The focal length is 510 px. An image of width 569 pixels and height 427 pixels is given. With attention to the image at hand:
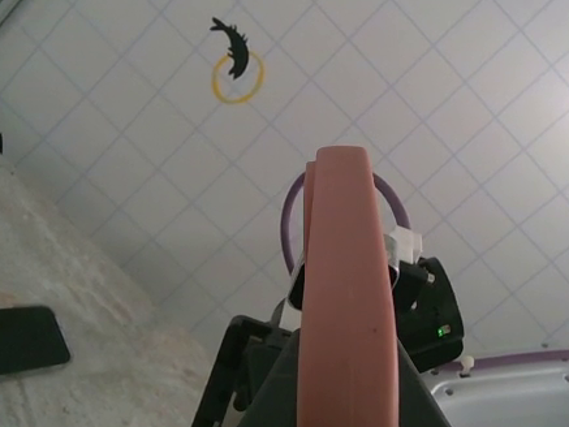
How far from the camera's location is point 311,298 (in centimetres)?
7.5

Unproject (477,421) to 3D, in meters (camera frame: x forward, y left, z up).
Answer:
(0.370, -0.141, -0.152)

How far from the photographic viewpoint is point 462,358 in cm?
37.5

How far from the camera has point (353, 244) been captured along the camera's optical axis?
0.083 metres

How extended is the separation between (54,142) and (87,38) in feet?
0.528

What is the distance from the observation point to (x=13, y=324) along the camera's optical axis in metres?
0.532

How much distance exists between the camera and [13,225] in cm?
64.0

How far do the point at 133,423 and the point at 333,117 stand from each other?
1.456 ft

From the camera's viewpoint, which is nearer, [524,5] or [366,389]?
[366,389]

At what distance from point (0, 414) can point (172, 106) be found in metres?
0.423

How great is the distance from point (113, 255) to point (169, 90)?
0.270 metres

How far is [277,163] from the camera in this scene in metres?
0.736

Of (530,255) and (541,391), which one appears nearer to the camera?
(541,391)

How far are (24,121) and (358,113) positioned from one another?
48.5 centimetres

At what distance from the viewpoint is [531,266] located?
731 mm

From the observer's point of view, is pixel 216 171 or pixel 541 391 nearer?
pixel 541 391

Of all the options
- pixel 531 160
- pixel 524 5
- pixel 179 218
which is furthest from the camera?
pixel 179 218

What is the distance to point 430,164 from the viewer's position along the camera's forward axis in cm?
70.8

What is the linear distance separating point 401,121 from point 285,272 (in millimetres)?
283

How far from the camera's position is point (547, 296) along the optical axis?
74.1 centimetres

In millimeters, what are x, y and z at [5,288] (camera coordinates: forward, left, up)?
(571, 292, -78)

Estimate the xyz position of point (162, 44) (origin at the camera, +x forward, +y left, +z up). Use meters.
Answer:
(0.709, 0.169, 0.233)

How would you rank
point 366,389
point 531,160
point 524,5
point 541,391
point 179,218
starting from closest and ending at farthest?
point 366,389 → point 541,391 → point 524,5 → point 531,160 → point 179,218
